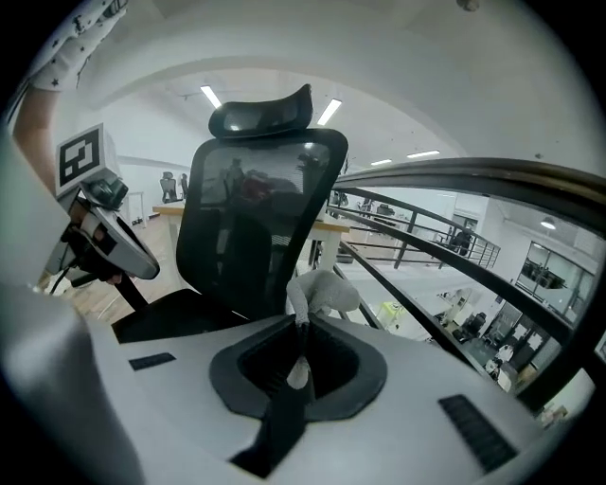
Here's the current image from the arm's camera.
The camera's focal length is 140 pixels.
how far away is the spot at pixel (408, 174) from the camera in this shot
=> Depth: 36.3 centimetres.
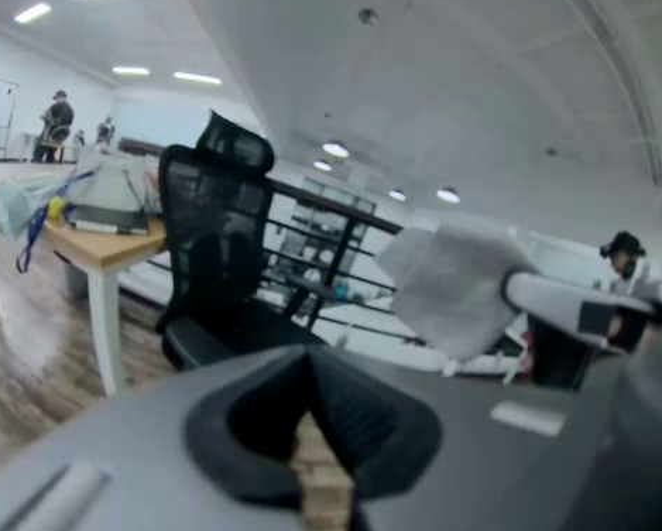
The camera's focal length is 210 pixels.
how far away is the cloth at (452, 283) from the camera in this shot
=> Depth: 14.6 centimetres.
